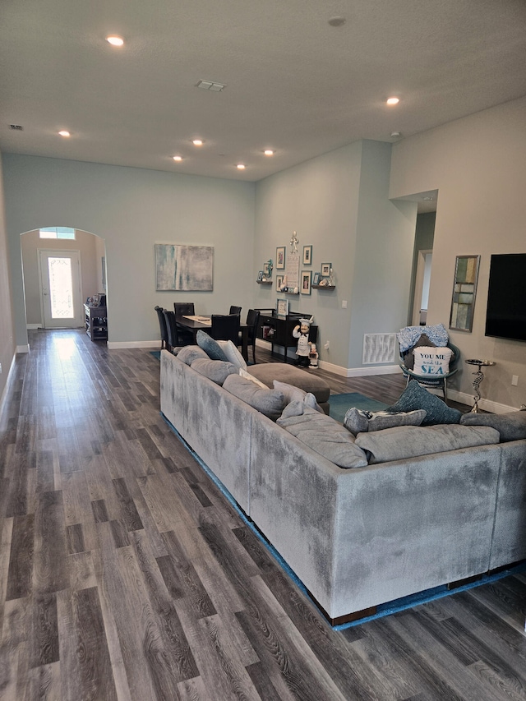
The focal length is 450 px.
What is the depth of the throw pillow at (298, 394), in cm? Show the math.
Edges: (273, 388), (322, 408)
True size: about 33.7 cm
Size in pixels = sqrt((322 - 273)^2 + (408 - 388)^2) = 53 px
Depth = focal length * true size / size in pixels = 450 * 33.7 / 53 = 286.1 cm
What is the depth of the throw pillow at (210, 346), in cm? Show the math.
Edges: (198, 330), (227, 361)
True size: about 38.6 cm
Size in pixels = sqrt((227 - 198)^2 + (361 - 330)^2) = 42 px
Depth = focal length * true size / size in pixels = 450 * 38.6 / 42 = 413.6 cm
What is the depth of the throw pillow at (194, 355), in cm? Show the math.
Edges: (178, 359), (203, 351)
True size: about 24.0 cm
Size in pixels = sqrt((203 - 178)^2 + (359 - 351)^2) = 26 px
Depth = focal length * true size / size in pixels = 450 * 24.0 / 26 = 415.4 cm
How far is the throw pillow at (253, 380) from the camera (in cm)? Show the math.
Edges: (238, 370), (268, 387)
True size: about 27.0 cm
Size in pixels = sqrt((268 - 238)^2 + (387 - 370)^2) = 34 px
Depth = focal length * true size / size in pixels = 450 * 27.0 / 34 = 357.4 cm
